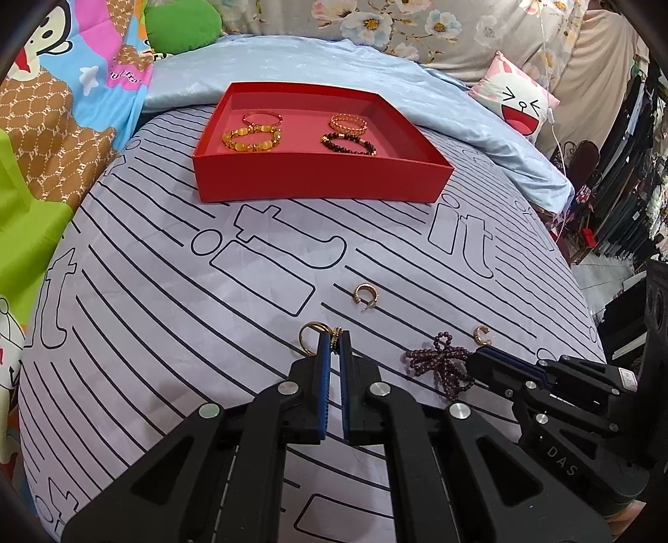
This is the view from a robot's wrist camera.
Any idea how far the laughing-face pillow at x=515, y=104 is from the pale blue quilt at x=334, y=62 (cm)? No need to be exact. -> 81
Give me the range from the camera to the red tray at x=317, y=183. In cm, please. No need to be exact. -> 21
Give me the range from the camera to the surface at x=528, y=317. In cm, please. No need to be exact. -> 20
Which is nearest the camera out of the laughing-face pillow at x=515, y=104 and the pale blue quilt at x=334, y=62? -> pale blue quilt
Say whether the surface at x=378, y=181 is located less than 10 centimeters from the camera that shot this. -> no
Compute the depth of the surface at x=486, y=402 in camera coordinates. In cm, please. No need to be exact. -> 15
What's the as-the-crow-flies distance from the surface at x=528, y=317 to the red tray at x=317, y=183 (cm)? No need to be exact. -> 25
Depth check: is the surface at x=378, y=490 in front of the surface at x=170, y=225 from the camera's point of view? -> yes
